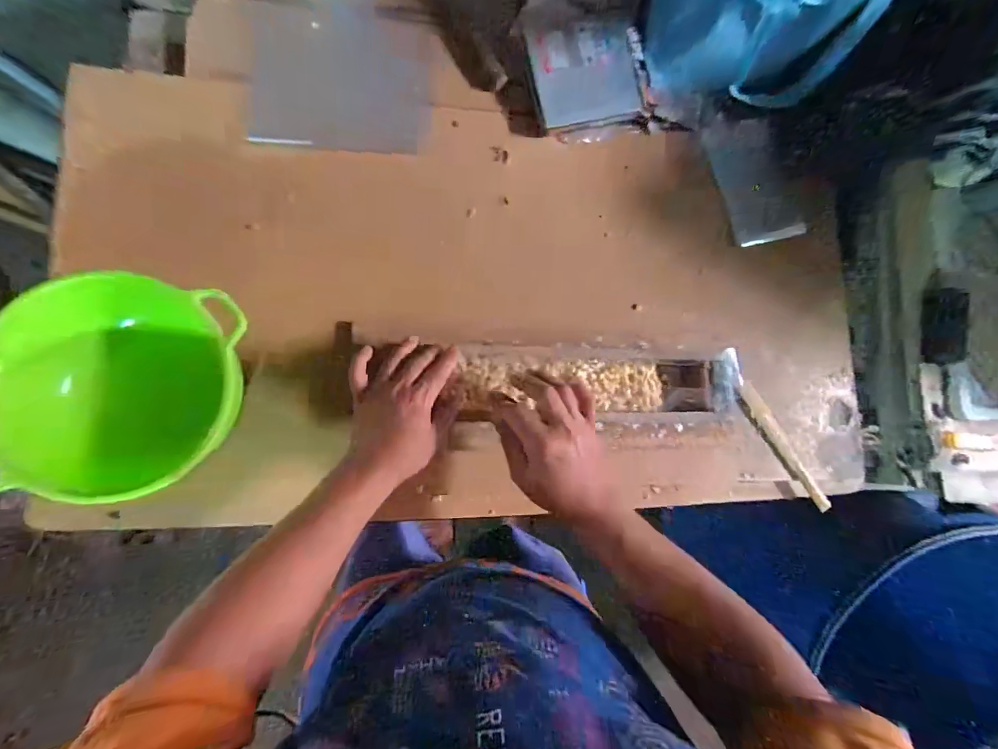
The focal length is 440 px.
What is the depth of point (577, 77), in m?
0.585
